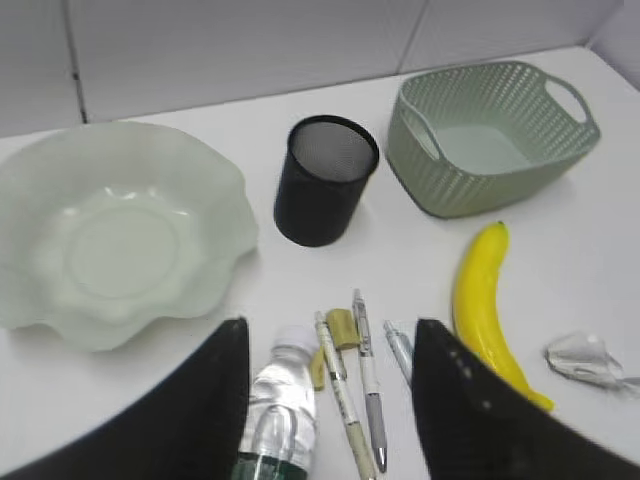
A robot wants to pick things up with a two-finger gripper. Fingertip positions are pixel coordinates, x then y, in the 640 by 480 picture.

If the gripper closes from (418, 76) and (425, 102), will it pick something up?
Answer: No

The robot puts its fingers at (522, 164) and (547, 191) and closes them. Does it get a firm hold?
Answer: Yes

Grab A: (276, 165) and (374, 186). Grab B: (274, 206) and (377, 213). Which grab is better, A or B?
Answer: A

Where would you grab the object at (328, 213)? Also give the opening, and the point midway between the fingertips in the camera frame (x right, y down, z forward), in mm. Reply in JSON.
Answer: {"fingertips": [[277, 165], [370, 194]], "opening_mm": 90, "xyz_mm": [4, -39, 455]}

